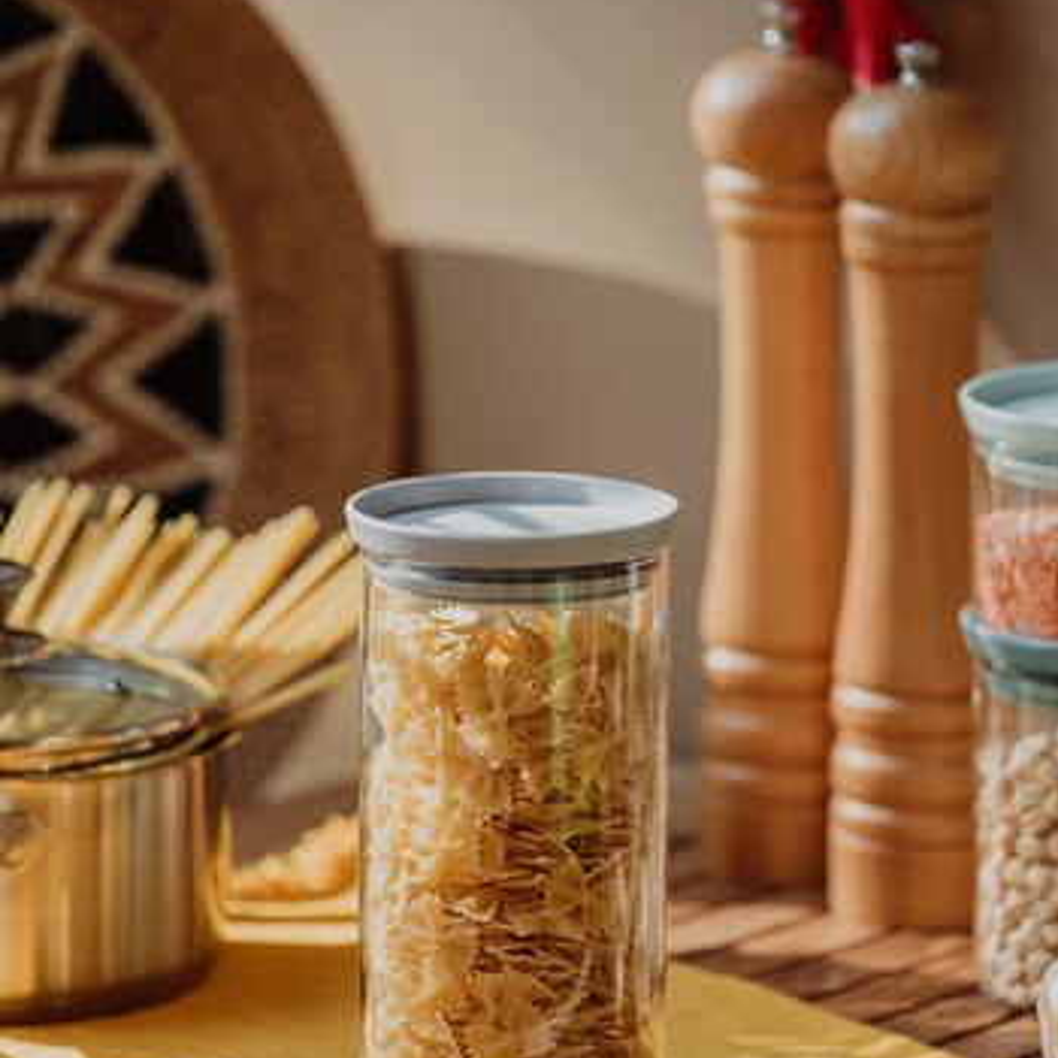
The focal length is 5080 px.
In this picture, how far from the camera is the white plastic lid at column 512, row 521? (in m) approx. 1.52 meters
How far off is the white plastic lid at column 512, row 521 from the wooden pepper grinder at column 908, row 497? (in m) approx. 0.28 meters
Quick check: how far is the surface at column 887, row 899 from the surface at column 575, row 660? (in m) approx. 0.31 meters
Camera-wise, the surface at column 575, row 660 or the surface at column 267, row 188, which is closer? the surface at column 575, row 660
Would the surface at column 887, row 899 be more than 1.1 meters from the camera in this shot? yes
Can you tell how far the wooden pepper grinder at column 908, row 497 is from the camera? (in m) approx. 1.77 meters
